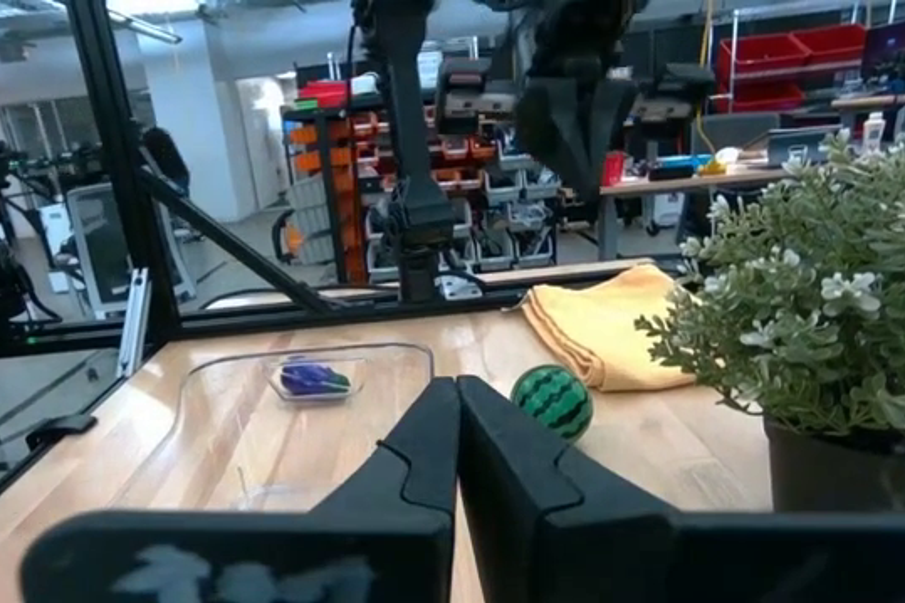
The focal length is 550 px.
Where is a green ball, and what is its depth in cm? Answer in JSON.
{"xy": [549, 393], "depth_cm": 40.3}
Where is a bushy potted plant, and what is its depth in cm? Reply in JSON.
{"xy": [798, 325], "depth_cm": 23.2}
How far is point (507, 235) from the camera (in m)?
2.12
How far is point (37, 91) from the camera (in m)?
3.65
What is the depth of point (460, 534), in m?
0.34
